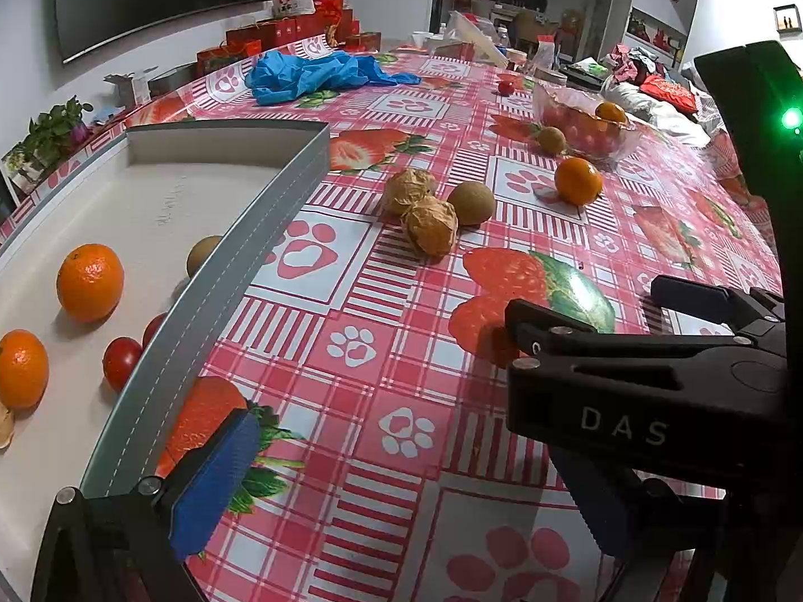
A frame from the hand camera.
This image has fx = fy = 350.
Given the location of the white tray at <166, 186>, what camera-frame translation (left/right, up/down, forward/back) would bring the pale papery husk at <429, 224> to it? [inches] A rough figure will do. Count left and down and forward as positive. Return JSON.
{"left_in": 7, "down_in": -2, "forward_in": 2}
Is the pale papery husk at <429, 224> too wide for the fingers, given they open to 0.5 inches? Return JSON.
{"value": true}
